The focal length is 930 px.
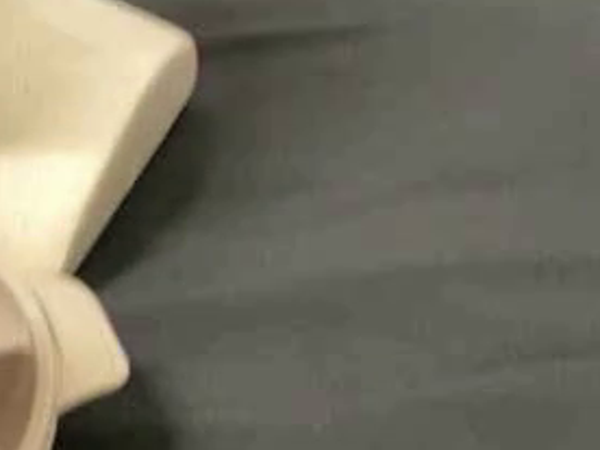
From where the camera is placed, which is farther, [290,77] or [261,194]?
[290,77]

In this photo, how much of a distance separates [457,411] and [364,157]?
0.475ft

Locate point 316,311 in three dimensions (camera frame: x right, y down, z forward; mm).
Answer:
(6, 30, 326)

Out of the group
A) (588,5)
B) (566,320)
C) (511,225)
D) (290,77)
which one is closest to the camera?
(566,320)

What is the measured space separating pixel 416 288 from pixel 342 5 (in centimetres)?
24.4

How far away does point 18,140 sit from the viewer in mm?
317

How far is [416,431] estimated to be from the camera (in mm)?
285

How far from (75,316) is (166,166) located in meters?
0.151

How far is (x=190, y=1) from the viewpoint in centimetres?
54.1

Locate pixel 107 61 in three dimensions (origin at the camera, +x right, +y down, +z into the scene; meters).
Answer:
(-0.071, -0.060, 0.340)

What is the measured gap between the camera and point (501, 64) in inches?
18.75

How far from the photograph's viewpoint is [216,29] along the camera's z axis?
511 mm

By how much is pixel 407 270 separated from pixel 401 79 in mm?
148

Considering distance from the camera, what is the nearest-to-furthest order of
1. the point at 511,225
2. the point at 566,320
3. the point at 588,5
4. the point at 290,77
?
the point at 566,320 < the point at 511,225 < the point at 290,77 < the point at 588,5

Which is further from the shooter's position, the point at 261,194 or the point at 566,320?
the point at 261,194

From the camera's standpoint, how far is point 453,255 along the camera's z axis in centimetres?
35.4

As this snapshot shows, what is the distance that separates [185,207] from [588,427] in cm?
16.8

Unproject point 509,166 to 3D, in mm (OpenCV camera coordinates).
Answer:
(85, -24, 404)

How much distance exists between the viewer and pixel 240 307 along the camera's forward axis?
326 millimetres

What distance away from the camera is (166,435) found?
27.8 cm

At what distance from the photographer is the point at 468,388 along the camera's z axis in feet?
0.986

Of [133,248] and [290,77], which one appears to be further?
[290,77]

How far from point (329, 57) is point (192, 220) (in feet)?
0.500
